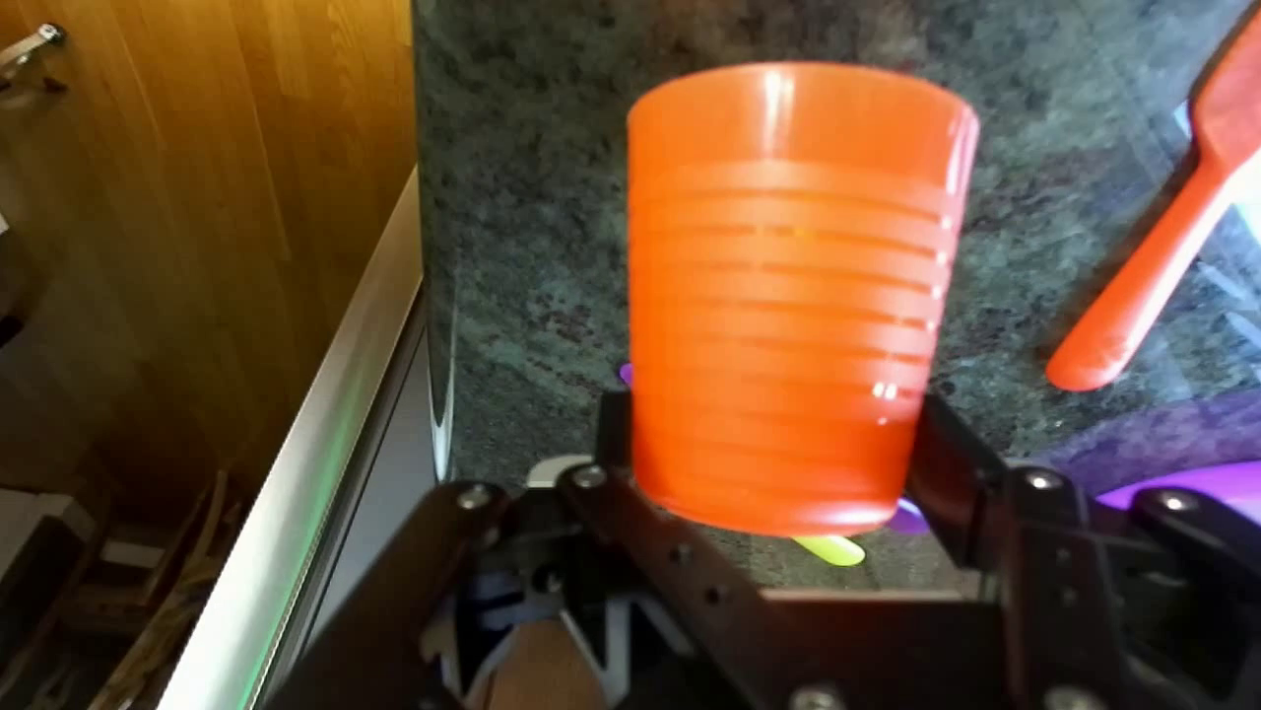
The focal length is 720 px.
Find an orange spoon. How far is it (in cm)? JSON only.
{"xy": [1133, 290], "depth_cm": 21.5}
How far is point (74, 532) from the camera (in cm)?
290.7
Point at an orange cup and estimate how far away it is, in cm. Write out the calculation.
Location: (788, 295)
Opposite edges: (756, 533), (810, 63)
Span in the image = √((810 - 756)² + (533 - 63)²) = 473 px
True span ≈ 8.4 cm
Distance = focal length · true span / span in the image = 720 · 8.4 / 473 = 12.8 cm
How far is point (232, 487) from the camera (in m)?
2.617
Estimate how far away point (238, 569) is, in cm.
53.1
